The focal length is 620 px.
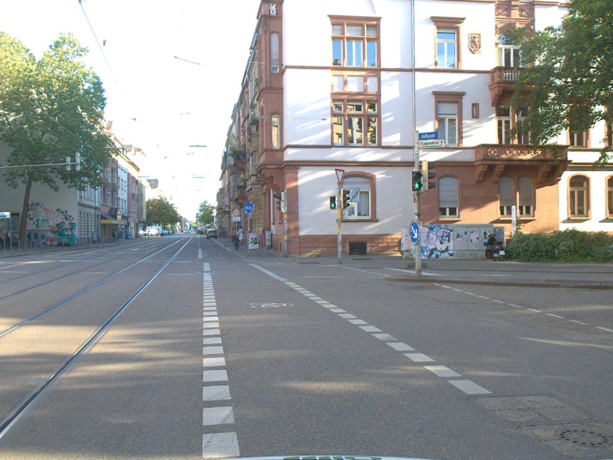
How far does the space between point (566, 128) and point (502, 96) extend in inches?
261

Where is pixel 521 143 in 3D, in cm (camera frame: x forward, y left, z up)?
(3387, -1173, 447)

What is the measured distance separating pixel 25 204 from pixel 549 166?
46620 millimetres

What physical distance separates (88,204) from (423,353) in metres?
70.0

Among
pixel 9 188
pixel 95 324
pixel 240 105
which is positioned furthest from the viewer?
pixel 240 105

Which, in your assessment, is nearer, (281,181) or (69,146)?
(281,181)

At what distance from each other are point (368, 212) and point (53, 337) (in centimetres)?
2612

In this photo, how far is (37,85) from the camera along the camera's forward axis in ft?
176

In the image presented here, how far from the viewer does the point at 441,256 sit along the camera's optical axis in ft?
97.3

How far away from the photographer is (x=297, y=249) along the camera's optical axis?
108ft

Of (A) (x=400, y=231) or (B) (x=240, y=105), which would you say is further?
(B) (x=240, y=105)

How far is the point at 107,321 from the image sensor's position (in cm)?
1067

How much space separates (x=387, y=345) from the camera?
816 centimetres

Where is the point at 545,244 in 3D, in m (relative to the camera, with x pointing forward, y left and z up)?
(27.28, -10.50, -0.61)

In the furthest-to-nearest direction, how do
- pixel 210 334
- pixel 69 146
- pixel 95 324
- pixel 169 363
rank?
pixel 69 146 > pixel 95 324 > pixel 210 334 > pixel 169 363

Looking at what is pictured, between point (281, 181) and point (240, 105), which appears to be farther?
point (240, 105)

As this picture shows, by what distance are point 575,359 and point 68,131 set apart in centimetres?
5723

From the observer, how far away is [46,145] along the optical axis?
54.2 metres

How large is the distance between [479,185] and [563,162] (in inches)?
185

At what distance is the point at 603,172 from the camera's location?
3603 cm

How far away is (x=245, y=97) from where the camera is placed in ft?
217

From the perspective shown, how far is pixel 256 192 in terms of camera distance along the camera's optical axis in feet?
157

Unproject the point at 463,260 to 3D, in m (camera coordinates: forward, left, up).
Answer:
(28.34, -7.16, -1.33)
